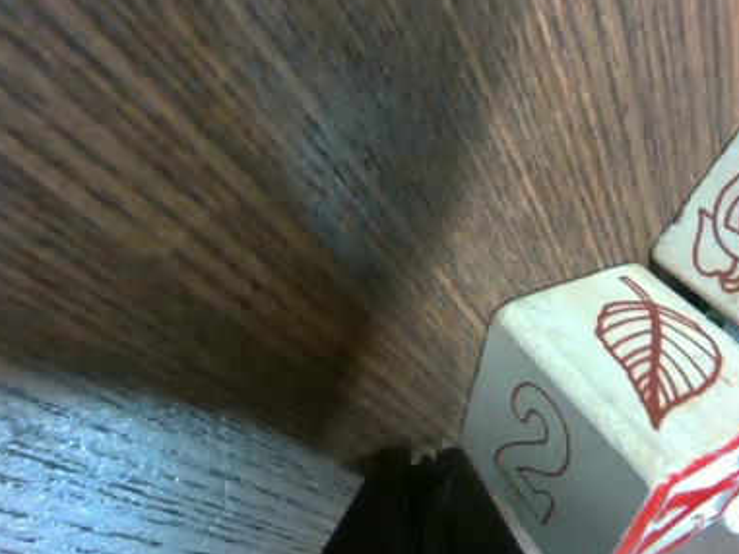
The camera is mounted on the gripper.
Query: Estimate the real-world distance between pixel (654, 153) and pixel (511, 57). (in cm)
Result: It's about 3.2 cm.
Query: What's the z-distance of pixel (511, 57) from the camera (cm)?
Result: The depth is 6.0 cm.
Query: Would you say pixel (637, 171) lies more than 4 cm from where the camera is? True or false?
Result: True.
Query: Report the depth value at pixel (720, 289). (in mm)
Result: 86 mm from the camera.
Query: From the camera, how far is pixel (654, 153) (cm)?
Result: Pixel (654, 153) sits about 8.0 cm away.
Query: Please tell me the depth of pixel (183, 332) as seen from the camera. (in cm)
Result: Somewhere near 6.2 cm.
